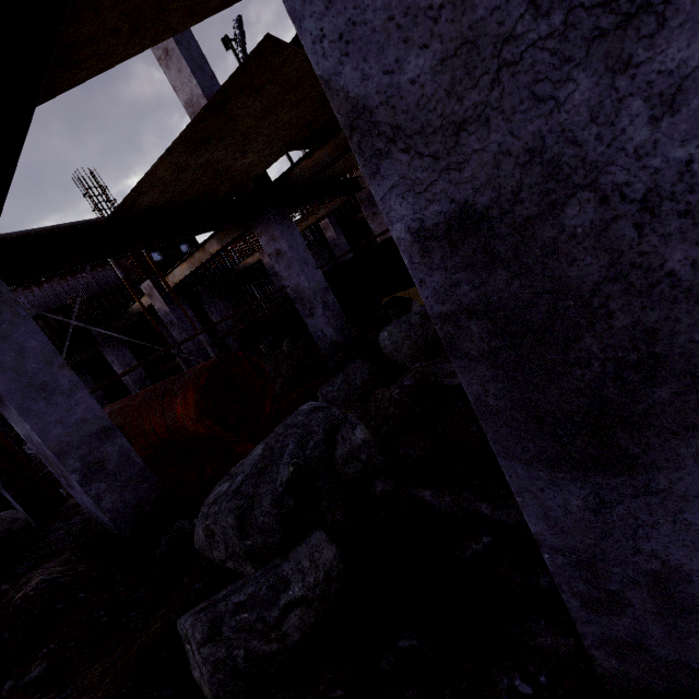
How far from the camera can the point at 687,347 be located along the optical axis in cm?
71

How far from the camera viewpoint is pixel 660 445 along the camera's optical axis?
0.82 metres

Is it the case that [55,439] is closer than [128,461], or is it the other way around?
[55,439]

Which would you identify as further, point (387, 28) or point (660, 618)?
point (660, 618)

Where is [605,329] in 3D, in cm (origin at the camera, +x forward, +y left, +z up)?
(76, -56, 4)

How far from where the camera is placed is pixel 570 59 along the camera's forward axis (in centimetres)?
60

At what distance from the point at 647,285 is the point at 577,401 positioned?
308mm

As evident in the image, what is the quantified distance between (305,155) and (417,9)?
6360 mm

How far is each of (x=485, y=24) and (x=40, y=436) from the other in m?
4.75

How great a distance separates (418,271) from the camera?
898mm

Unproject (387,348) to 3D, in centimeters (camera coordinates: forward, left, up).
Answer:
(734, -79, 1)

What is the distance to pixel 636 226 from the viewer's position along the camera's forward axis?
661 mm

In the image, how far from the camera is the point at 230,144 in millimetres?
4469

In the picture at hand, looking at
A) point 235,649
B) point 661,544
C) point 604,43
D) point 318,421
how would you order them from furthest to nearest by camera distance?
point 318,421, point 235,649, point 661,544, point 604,43

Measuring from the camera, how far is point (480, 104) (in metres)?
0.68

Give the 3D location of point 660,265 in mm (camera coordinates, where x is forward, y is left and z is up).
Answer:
(671, -596, 160)

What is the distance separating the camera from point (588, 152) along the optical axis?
0.64m

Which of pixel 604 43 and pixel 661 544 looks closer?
pixel 604 43

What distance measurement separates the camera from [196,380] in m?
4.82

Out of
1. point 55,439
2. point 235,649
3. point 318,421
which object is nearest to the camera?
point 235,649

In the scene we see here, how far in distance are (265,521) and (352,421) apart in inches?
43.1

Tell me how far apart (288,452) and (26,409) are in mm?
2905

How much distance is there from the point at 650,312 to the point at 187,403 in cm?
510
